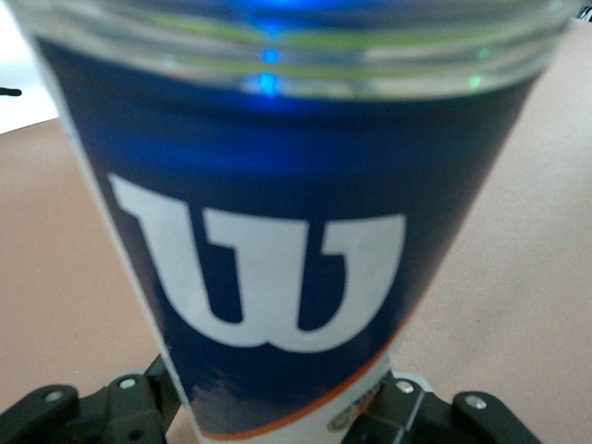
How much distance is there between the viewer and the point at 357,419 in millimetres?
89

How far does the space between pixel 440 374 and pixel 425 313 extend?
0.140ft

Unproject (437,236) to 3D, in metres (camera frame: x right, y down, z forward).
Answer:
(0.054, 0.004, 0.139)

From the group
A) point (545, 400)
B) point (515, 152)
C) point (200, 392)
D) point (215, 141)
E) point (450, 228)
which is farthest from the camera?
point (515, 152)

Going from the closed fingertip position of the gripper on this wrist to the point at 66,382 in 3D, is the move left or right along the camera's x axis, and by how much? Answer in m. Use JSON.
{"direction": "left", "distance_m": 0.119}

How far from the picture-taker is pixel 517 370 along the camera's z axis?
0.734ft

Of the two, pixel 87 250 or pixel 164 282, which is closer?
pixel 164 282

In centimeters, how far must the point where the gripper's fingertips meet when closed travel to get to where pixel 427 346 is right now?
11.6

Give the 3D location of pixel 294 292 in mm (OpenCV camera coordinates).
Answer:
(-1, 10, 55)

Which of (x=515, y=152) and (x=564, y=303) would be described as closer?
(x=564, y=303)

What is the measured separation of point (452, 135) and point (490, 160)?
0.142 m

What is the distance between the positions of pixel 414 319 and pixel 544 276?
0.124 metres

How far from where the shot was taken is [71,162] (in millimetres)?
330

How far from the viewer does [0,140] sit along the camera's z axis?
13.53 inches

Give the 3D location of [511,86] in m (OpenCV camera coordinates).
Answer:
(0.097, -0.064, 0.163)

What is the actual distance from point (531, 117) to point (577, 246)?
25.2 cm

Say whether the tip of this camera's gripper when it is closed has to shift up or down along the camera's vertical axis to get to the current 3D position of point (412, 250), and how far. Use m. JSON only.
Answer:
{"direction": "up", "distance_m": 0.055}

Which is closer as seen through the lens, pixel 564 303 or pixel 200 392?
pixel 200 392

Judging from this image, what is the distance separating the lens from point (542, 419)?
0.204 m

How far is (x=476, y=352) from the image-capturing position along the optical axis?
0.755ft

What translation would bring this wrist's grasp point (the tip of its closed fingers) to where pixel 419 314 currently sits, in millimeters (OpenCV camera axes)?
(94, -1, 83)

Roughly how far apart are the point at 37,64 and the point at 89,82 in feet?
1.863

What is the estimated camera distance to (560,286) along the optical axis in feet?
0.905

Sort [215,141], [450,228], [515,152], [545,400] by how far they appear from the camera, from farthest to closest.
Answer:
[515,152]
[545,400]
[450,228]
[215,141]

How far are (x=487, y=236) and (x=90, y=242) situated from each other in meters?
0.323

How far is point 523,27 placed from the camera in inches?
6.78

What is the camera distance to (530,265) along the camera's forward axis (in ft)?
0.947
